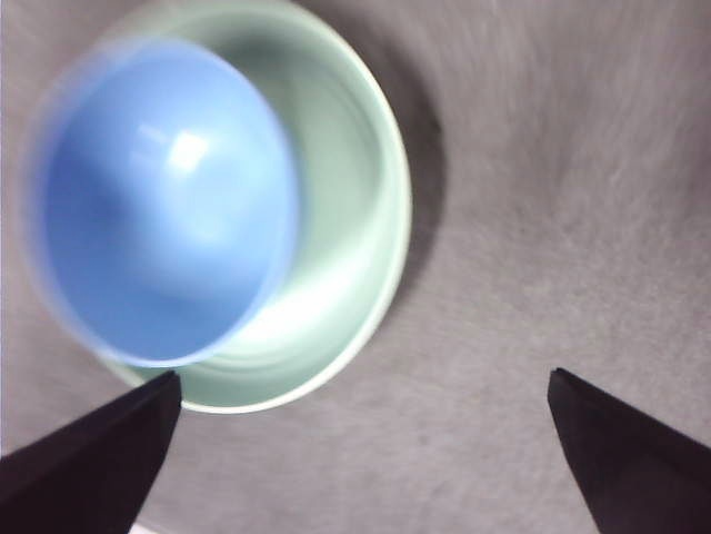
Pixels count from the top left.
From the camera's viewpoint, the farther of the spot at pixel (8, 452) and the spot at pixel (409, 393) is the spot at pixel (8, 452).
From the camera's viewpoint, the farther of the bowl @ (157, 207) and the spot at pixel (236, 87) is the bowl @ (157, 207).
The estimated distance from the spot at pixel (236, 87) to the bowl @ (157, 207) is 89 mm.
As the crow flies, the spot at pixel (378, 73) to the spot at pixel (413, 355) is 136 mm.
